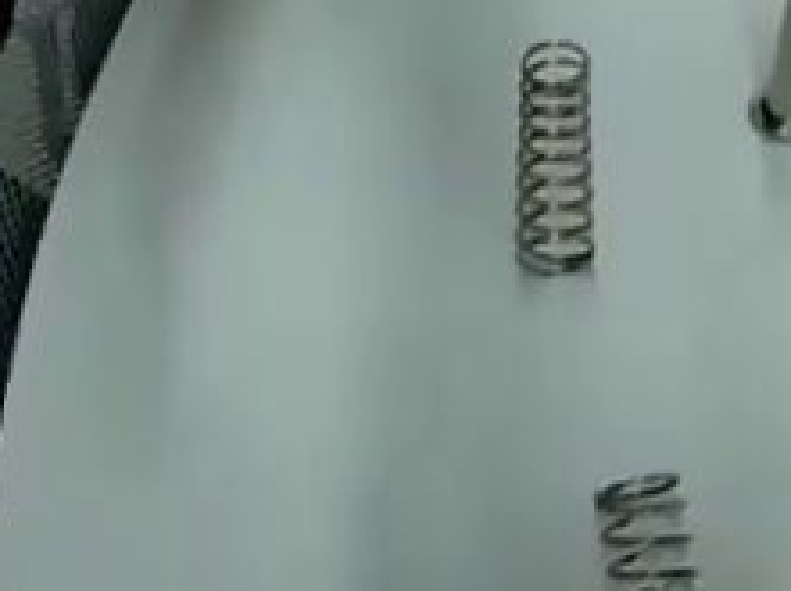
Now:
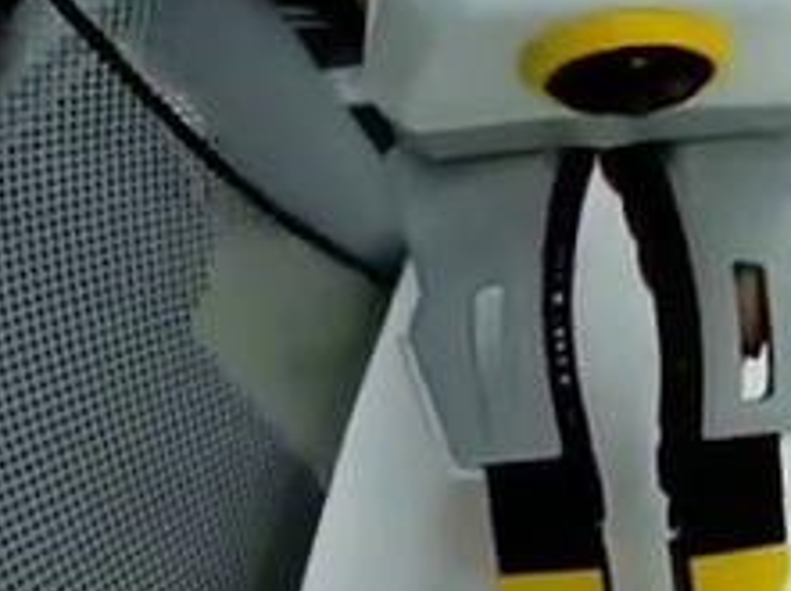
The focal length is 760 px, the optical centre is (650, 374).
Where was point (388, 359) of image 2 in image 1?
[136, 80]
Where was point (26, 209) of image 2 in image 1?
out of view
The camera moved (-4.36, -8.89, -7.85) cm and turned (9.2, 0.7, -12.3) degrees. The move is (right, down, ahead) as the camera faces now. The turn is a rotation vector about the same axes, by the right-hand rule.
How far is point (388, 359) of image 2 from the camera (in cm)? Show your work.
Match in image 1: (136, 80)
Lens distortion: too large to triangulate
Estimated depth ≈ 27.7 cm
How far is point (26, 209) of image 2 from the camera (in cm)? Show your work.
Match in image 1: out of view, so can't triangulate
Estimated depth ≈ 15.3 cm
